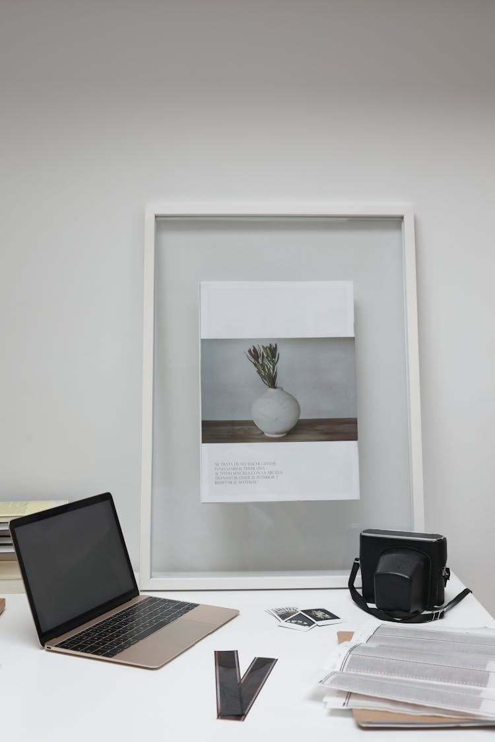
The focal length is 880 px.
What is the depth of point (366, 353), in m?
1.651
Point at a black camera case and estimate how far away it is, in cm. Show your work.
Location: (402, 576)
Endpoints: (359, 555), (459, 601)
Size in the image = √((459 - 359)² + (601 - 555)²) = 110 px
Real size ≈ 17.7 cm
Distance = focal length · real size / size in the image = 880 · 17.7 / 110 = 141.6 cm
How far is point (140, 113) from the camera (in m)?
1.683
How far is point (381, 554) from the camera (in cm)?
144.7
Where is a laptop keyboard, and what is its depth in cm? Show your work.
Location: (127, 626)
Endpoints: (61, 648), (197, 604)
Size in the image = √((197 - 61)² + (648 - 604)²) = 143 px
Real size ≈ 21.9 cm
Distance = focal length · real size / size in the image = 880 · 21.9 / 143 = 134.8 cm
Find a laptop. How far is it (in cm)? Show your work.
Location: (101, 589)
Endpoints: (12, 521), (179, 652)
Size in the image = √((179 - 12)² + (652 - 521)²) = 212 px
Real size ≈ 33.3 cm
Distance = focal length · real size / size in the image = 880 · 33.3 / 212 = 138.2 cm
